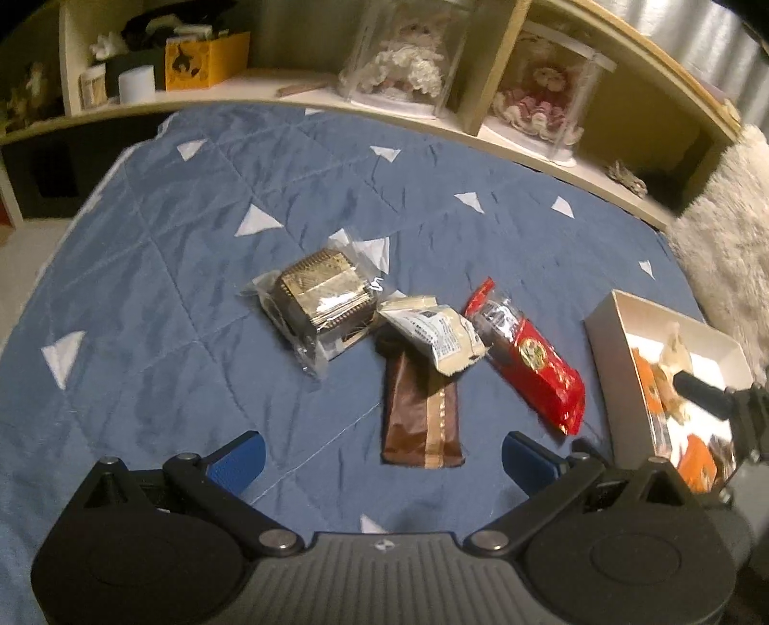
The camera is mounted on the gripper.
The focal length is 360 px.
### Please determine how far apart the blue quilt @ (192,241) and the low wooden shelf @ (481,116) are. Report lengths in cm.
About 41.9 cm, straight-line.

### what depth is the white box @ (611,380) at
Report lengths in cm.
The camera is 27.3 cm from the white box @ (611,380).

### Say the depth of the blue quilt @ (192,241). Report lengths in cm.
The blue quilt @ (192,241) sits about 24.1 cm away.

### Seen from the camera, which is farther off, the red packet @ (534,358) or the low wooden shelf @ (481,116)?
The more distant is the low wooden shelf.

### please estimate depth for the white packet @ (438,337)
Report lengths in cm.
Close to 21.7 cm.

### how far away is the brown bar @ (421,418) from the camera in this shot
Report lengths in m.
0.221 m, roughly.

